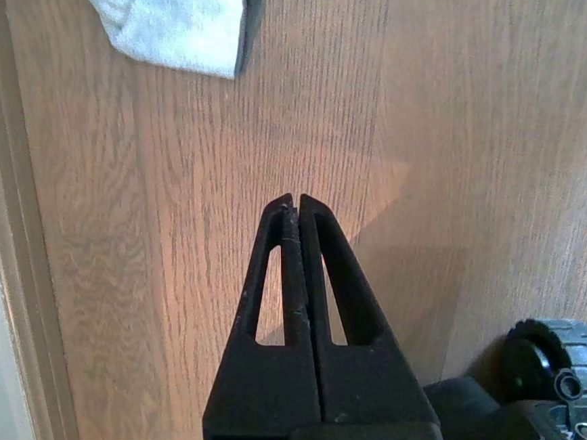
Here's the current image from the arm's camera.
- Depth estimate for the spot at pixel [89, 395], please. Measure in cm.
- 56.2 cm
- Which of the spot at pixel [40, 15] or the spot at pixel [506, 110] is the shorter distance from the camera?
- the spot at pixel [40, 15]
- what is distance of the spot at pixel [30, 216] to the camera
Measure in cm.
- 45.0 cm
